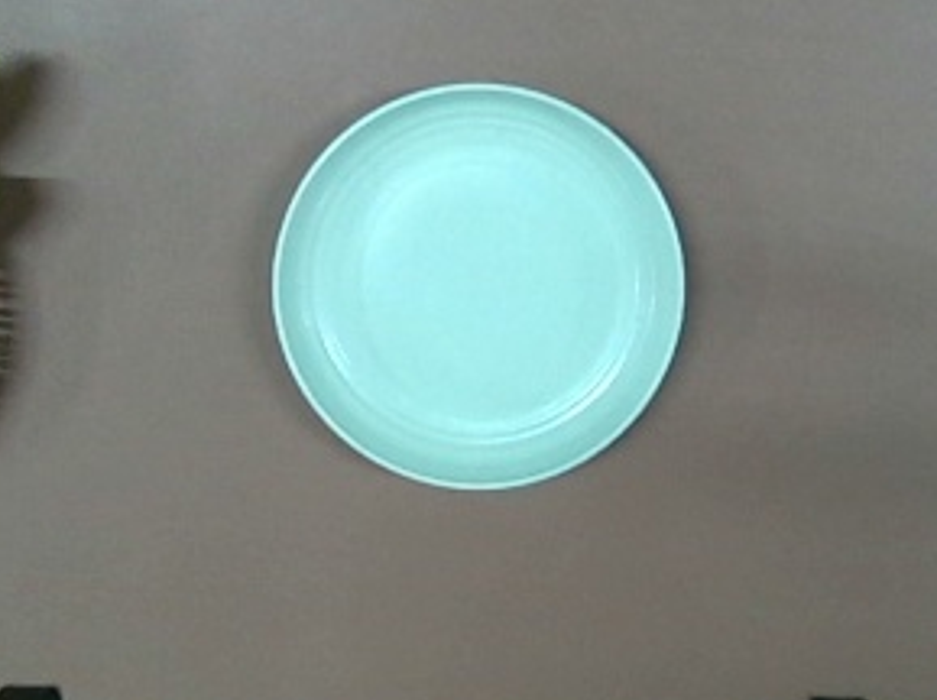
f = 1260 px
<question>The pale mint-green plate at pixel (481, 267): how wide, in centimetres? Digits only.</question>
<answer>19.8</answer>
